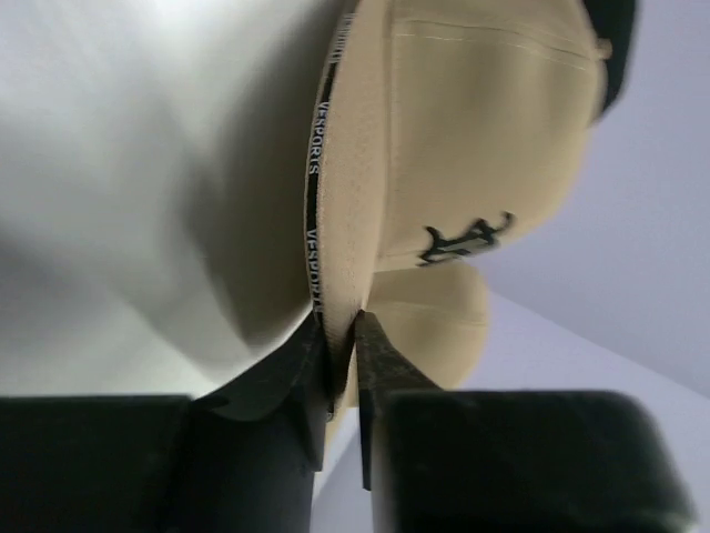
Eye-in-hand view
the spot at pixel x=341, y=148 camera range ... 12.2cm
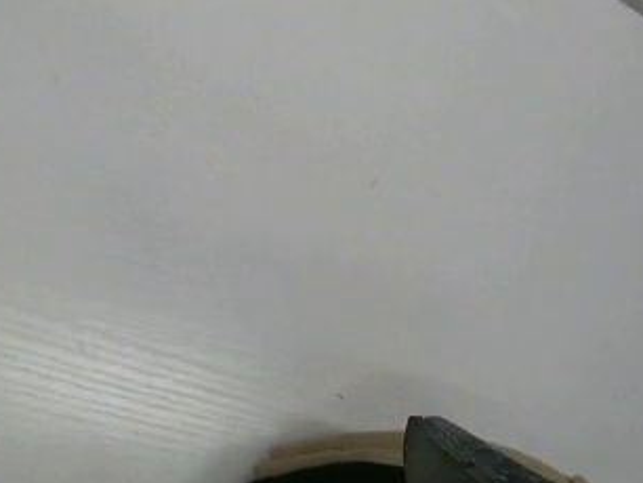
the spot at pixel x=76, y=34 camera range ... 38.0cm
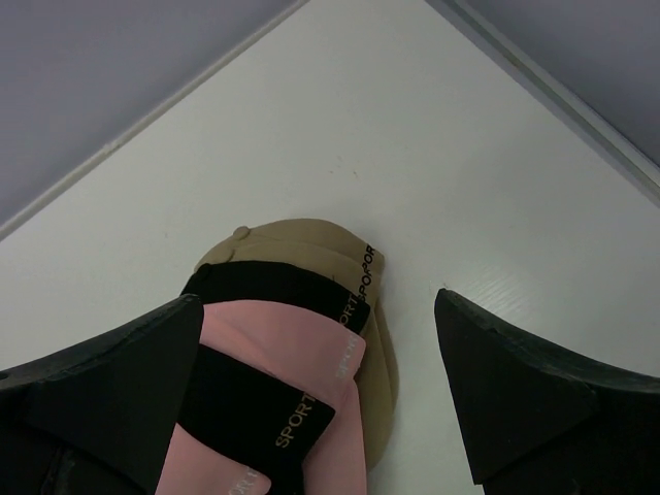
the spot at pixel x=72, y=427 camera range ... 7.7cm
